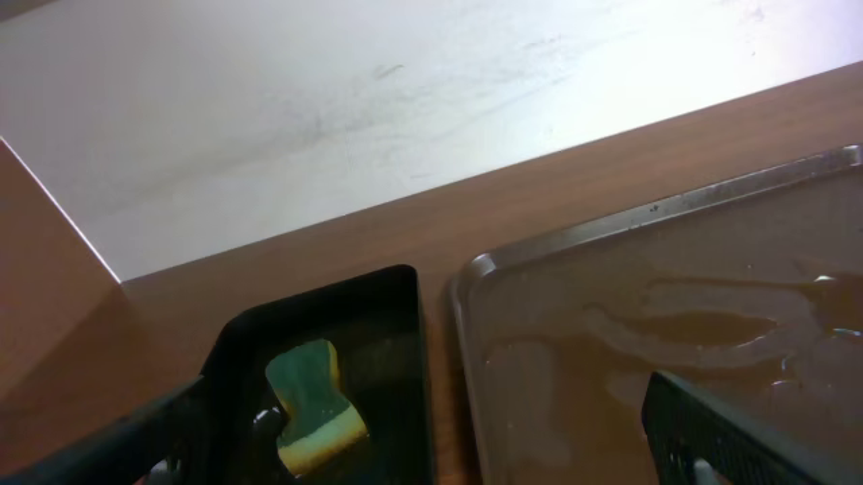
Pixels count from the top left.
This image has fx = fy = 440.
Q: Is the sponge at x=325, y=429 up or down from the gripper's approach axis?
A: down
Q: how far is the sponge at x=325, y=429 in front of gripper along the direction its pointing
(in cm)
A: 12.9 cm
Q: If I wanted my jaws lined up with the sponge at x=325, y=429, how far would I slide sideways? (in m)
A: 0.069 m left
